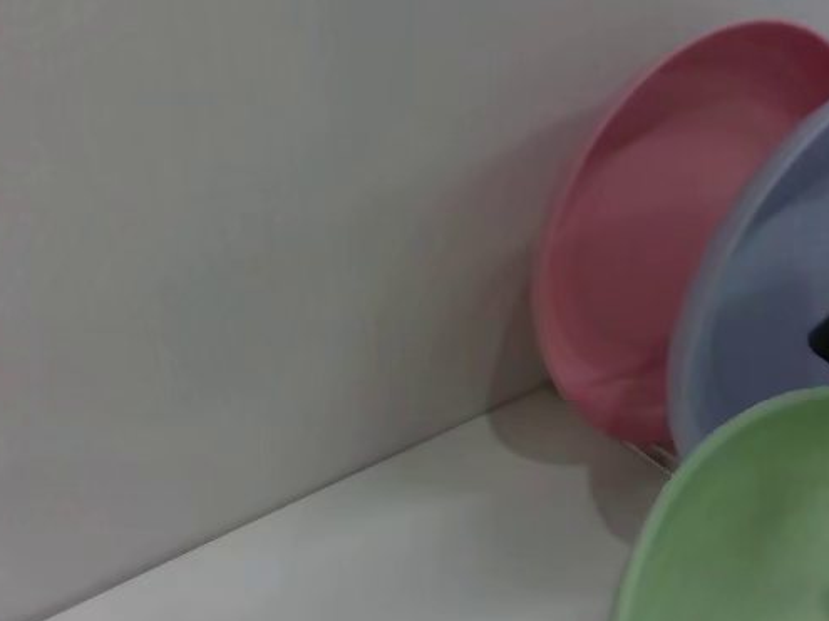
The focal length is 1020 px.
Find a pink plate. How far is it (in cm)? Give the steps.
Location: (643, 200)
Endpoints: (568, 399), (766, 22)
Size in pixels = sqrt((766 - 568)^2 + (399 - 22)^2) = 426 px
Real size: about 17.7 cm
Depth = focal length * real size / size in pixels = 1020 * 17.7 / 426 = 42.4 cm
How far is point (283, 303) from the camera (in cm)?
45.5
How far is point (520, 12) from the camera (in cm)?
43.5
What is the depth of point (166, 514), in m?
0.488
